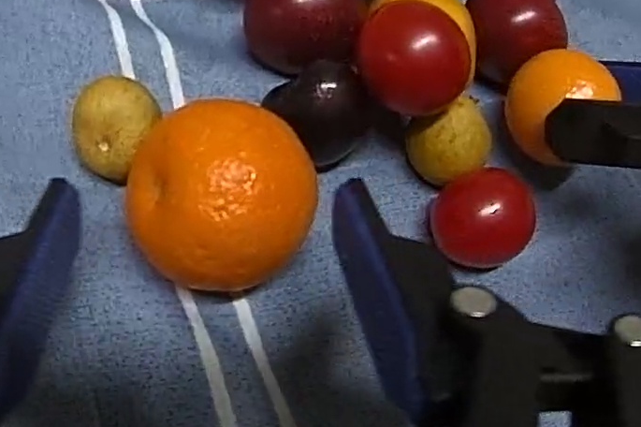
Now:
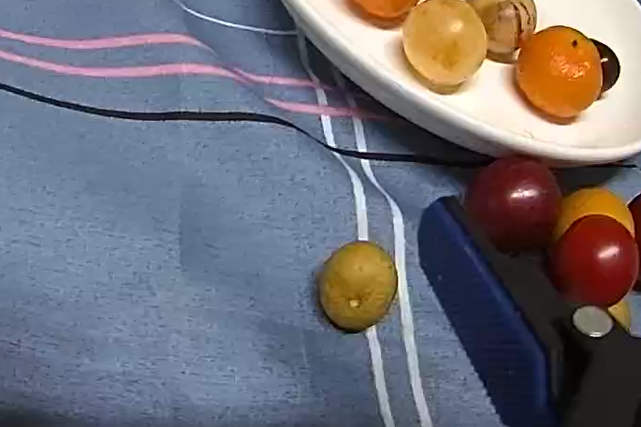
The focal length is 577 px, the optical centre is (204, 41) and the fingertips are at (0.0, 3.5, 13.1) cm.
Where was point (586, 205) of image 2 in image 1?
out of view
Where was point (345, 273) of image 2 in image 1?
[86, 113]
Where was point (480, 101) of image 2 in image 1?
out of view
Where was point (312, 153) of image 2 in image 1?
out of view
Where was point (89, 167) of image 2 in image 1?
out of view
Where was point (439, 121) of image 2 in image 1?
out of view
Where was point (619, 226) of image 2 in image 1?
[437, 10]
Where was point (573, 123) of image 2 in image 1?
out of view
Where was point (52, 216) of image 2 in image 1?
out of view
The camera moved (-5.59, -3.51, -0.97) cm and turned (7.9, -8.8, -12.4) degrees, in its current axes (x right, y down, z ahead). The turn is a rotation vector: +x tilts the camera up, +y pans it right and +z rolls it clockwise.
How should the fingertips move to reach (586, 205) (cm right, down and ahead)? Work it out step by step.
Match in image 1: out of view, so can't triangulate
Depth by eye ≈ 17.1 cm
Right of the camera ≈ 14.0 cm
Down from the camera ≈ 6.0 cm
Offset = (right, down, depth) - fingertips = (14.0, 6.0, 17.1) - (0.0, 3.5, 13.1) = (14.0, 2.5, 4.0) cm
Would the fingertips close on that exact spot? no
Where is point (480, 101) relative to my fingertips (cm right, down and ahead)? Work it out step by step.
Match in image 1: out of view, so can't triangulate
Depth by eye ≈ 24.0 cm
Right of the camera ≈ 12.6 cm
Down from the camera ≈ 2.7 cm
Offset = (right, down, depth) - fingertips = (12.6, 2.7, 24.0) - (0.0, 3.5, 13.1) = (12.6, -0.8, 10.9) cm
Would the fingertips close on that exact spot? no
